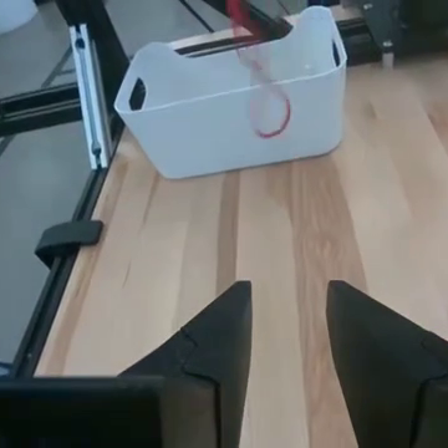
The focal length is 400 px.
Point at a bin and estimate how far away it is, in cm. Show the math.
Location: (213, 112)
Edge pixels: (114, 105), (346, 65)
Apparent span = √((346 - 114)² + (105 - 65)²) = 235 px
Real span ≈ 19.2 cm
Distance = focal length × real span / apparent span = 400 × 19.2 / 235 = 32.7 cm
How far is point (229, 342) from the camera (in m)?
0.070
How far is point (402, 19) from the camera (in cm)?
44.6
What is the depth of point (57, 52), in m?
3.043
